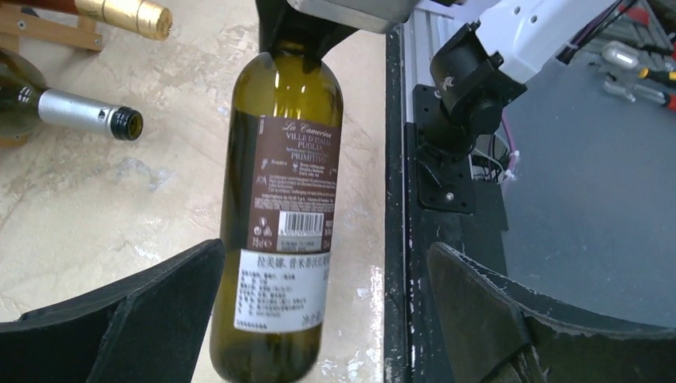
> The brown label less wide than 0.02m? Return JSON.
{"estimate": false}
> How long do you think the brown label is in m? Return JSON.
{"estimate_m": 0.077}
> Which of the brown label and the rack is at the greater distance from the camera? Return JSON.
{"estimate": "rack"}
